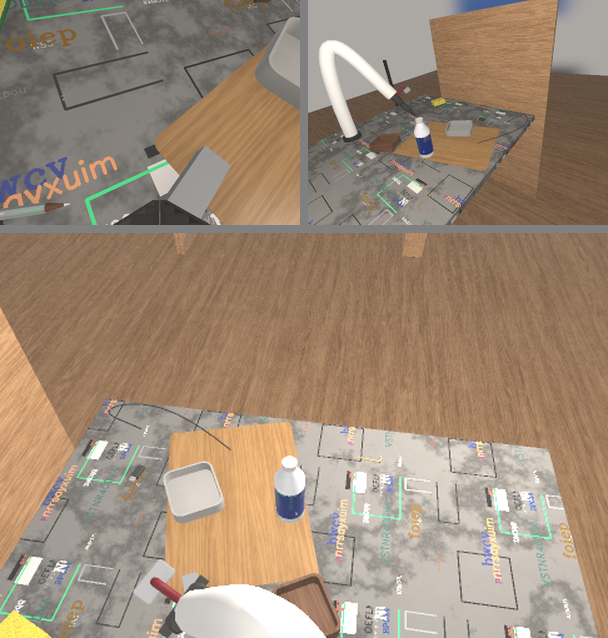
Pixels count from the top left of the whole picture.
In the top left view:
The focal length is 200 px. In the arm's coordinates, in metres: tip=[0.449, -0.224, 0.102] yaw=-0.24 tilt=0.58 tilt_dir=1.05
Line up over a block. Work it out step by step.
Block: at (198, 182)
Spot straight below the gripper: (148, 206)
Gap right in the image ≈ 0.039 m
Gap up in the image ≈ 0.018 m
Image right, in the arm's axes = (cos(yaw), sin(yaw)) = (cos(-0.24), sin(-0.24)) = (0.971, -0.238)
Image up, in the arm's axes = (-sin(yaw), cos(yaw)) = (0.238, 0.971)
Move = gap right · image right + gap up · image up = 0.039 · (0.971, -0.238) + 0.018 · (0.238, 0.971) = (0.042, 0.008) m
Target = tip + move = (0.449, -0.224) + (0.042, 0.008) = (0.491, -0.216) m
Length of the move = √(0.042² + 0.008²) = 0.043 m
Lined up before moving (within 0.02 m)? 0.043 ≥ 0.02, so no
